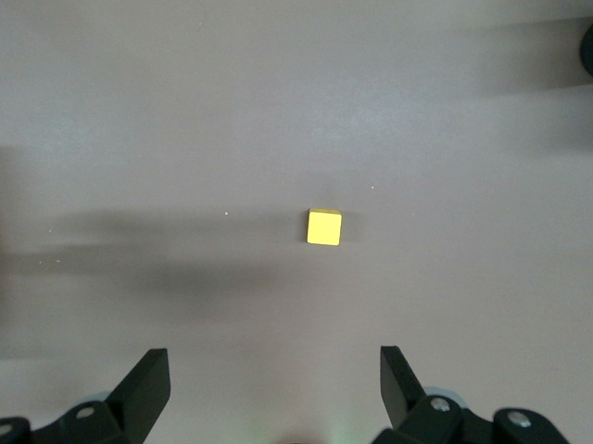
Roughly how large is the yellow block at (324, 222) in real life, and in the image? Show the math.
Physical size ≈ 5.4 cm
Opposite edges: (323, 243), (326, 209)
Size in pixels = √((326 - 323)² + (243 - 209)²) = 34 px
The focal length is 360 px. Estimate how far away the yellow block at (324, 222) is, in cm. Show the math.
Distance = focal length × physical size / size in pixels = 360 × 5.4 / 34 = 57.2 cm
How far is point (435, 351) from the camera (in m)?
0.641
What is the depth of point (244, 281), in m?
0.629
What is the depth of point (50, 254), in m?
0.632
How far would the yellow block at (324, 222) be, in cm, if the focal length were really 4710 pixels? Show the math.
Distance = focal length × physical size / size in pixels = 4710 × 5.4 / 34 = 748.1 cm
